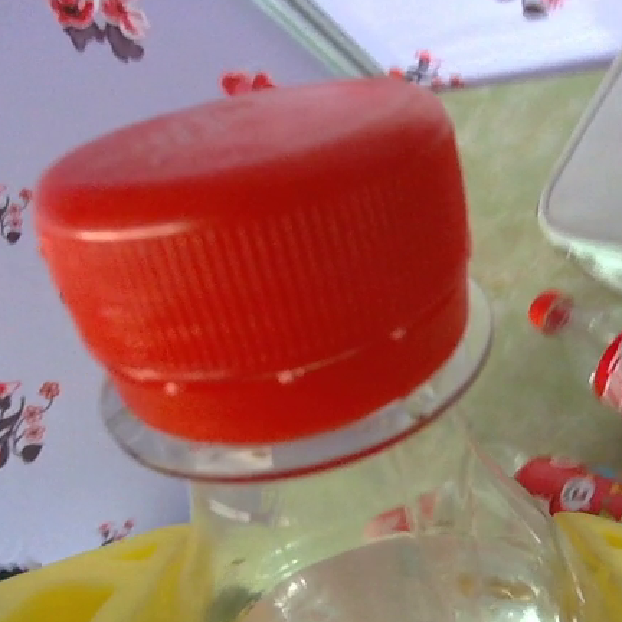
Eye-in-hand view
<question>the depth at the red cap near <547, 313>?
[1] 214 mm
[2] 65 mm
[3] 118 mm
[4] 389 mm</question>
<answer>[4]</answer>
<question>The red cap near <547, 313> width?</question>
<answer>30 mm.</answer>
